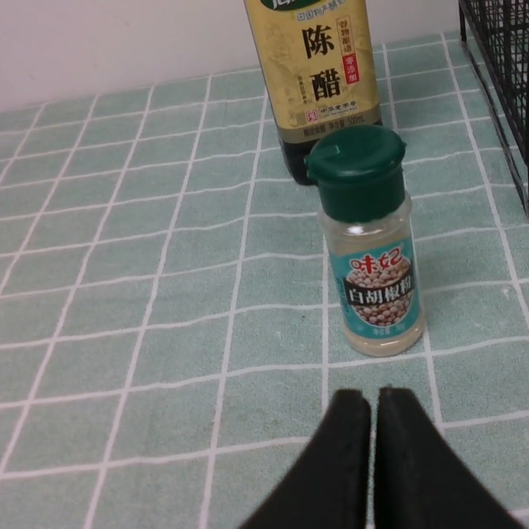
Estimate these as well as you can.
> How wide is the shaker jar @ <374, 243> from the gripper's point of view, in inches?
Approx. 1.4 inches.
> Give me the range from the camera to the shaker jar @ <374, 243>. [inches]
Approx. 10.5 inches.
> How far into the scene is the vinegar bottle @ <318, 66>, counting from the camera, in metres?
Approx. 0.369 metres.
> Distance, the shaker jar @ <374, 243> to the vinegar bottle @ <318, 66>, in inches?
Approx. 5.8 inches.
